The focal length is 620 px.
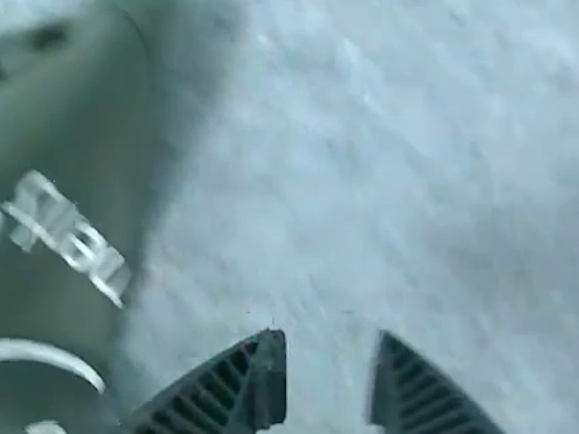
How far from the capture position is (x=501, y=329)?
215 millimetres

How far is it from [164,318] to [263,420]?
0.104m

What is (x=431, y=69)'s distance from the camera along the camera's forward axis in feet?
0.703

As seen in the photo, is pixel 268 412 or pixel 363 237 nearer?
pixel 268 412

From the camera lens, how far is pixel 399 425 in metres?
0.099

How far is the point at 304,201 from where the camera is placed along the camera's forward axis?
0.216 m

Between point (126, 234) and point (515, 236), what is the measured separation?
13.4 centimetres

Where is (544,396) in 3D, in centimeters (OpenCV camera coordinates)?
(9.2, 6.4, 21.5)

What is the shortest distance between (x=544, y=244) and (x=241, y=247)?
0.107 m

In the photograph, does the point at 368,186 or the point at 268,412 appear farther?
the point at 368,186

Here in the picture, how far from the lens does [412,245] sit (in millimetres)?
215

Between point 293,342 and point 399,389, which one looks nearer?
point 399,389

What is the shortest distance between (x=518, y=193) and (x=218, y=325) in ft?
0.379

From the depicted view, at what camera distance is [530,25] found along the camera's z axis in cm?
21.3

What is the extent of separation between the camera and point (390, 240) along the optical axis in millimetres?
215

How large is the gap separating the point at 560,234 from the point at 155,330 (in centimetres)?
14.7

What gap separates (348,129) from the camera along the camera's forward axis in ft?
0.707

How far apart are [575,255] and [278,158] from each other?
0.111m

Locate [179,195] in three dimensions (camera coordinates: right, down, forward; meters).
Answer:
(-0.038, -0.007, 0.217)

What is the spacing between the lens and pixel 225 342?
0.217m

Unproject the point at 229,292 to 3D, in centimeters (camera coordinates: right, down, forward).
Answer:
(-2.1, 2.6, 21.7)
